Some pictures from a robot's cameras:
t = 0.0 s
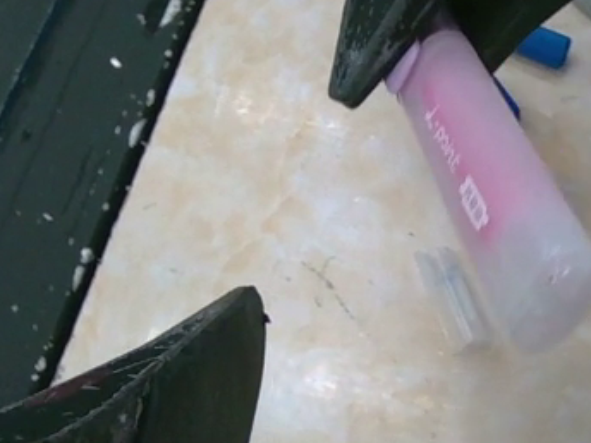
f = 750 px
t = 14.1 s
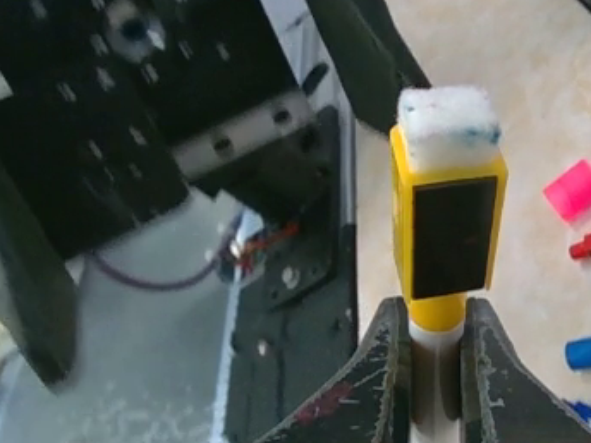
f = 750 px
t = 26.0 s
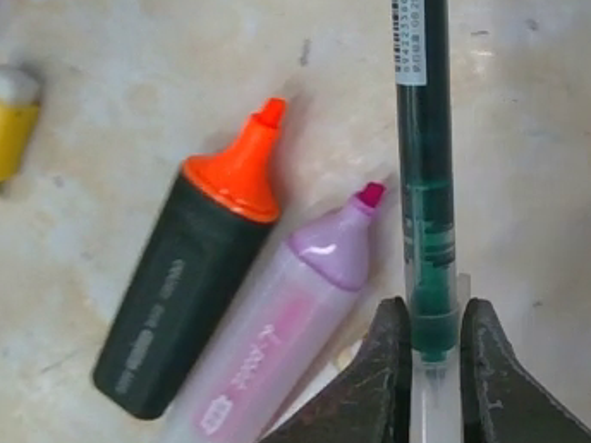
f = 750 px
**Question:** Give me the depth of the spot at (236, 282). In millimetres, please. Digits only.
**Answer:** 198

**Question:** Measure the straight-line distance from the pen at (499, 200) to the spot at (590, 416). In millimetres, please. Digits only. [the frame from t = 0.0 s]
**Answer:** 169

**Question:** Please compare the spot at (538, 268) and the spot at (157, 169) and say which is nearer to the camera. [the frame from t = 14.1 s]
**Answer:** spot at (157, 169)

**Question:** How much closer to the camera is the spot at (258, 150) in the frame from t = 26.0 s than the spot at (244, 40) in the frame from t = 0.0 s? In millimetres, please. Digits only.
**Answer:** 174

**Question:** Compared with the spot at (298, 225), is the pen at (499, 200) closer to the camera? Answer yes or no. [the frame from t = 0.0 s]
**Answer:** yes

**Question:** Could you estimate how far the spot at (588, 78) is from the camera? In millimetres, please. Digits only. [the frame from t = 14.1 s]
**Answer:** 442

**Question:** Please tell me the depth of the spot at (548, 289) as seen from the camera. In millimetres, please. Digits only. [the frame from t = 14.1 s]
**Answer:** 382

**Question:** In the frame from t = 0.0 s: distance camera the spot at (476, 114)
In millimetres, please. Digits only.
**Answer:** 145

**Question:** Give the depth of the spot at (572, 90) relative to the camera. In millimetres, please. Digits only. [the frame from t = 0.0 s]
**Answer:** 312

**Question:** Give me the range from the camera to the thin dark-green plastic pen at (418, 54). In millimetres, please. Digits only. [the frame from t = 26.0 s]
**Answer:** 126

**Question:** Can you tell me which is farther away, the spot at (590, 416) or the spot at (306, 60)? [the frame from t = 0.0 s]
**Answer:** spot at (306, 60)

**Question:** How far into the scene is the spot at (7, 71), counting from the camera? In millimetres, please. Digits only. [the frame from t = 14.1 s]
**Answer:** 219

